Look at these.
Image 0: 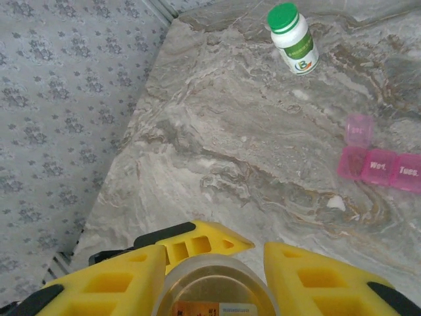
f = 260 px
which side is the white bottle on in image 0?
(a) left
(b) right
(b)
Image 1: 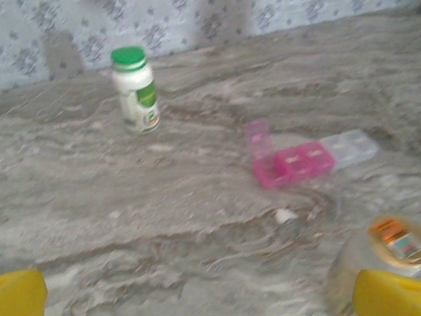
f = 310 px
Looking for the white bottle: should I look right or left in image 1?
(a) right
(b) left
(b)
